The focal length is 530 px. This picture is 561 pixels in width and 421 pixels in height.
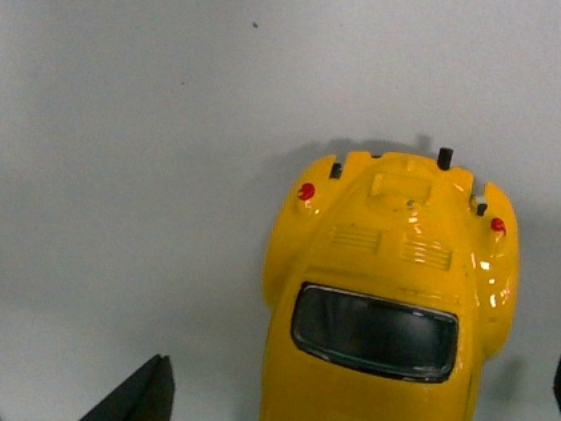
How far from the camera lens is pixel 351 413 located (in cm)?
8.5

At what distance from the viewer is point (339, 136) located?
0.340 ft

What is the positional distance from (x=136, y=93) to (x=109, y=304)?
0.059 m

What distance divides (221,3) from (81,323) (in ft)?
0.315

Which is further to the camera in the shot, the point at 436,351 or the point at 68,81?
the point at 68,81

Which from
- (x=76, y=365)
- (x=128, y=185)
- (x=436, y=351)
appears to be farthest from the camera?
(x=76, y=365)

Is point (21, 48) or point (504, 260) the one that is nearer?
point (504, 260)

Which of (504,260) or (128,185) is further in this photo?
(128,185)

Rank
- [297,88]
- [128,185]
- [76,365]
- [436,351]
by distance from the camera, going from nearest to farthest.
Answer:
1. [436,351]
2. [297,88]
3. [128,185]
4. [76,365]

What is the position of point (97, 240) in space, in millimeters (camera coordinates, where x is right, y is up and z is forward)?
(-45, -8, 133)

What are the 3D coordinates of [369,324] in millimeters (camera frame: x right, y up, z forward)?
(14, -18, 83)

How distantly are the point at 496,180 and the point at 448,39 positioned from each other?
0.027 meters

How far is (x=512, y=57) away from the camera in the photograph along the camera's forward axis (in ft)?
0.292

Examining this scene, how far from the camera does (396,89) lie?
97 millimetres

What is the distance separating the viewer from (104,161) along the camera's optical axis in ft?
0.402

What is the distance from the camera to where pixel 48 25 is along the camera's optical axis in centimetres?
11.2

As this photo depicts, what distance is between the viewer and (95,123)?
0.389ft

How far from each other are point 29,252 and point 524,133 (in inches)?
4.82

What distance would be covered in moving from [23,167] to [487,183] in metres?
0.105

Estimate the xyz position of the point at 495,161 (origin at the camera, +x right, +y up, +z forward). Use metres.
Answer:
(0.040, 0.009, 0.097)

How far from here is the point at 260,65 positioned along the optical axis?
0.103 meters

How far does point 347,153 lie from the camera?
0.105 m
